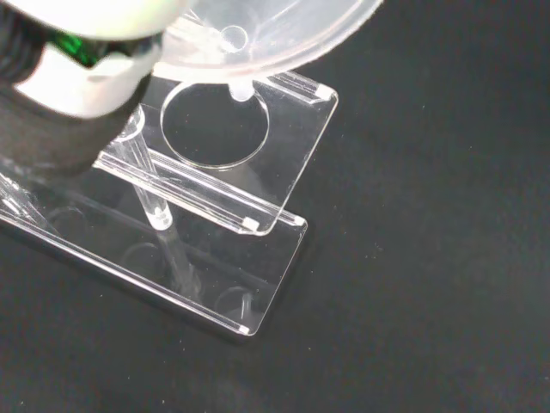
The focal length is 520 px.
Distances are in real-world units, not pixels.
Operator: Judging from the image, how far is the spot at (236,244) from the spot at (41,376)? Use a full sentence.
Robot: The distance from the spot at (236,244) to the spot at (41,376) is 0.155 m.
Operator: How far does the spot at (314,275) sit from the spot at (297,343)? Use a full sentence.
Robot: The spot at (297,343) and the spot at (314,275) are 0.050 m apart.
Operator: What's the z-distance of the spot at (314,275) from the camera? Use a full sentence.
Robot: The spot at (314,275) has a depth from the camera of 0.381 m.
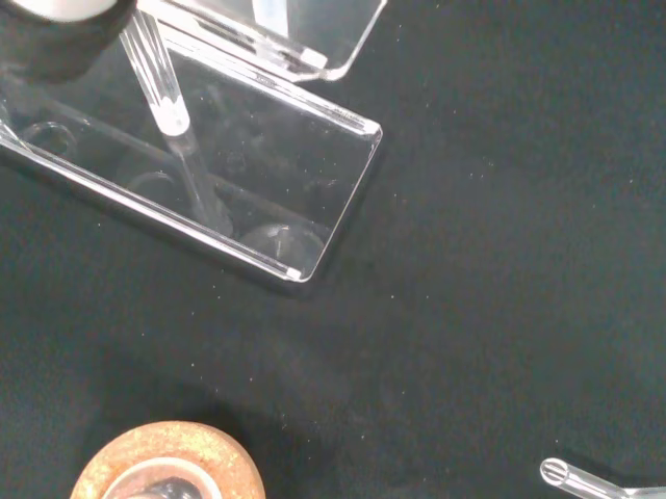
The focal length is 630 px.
Operator: Judging from the image, how far is the spot at (462,26) from the spot at (413,265)? Use a full sentence.
Robot: The distance from the spot at (462,26) to the spot at (413,265) is 0.145 m.
Operator: How far does the spot at (463,251) sit from the spot at (554,173)? Use a full sentence.
Robot: The spot at (554,173) and the spot at (463,251) are 0.068 m apart.
Operator: What's the z-distance of the spot at (391,69) from the camera? Use a full sentence.
Robot: The spot at (391,69) has a depth from the camera of 0.352 m.
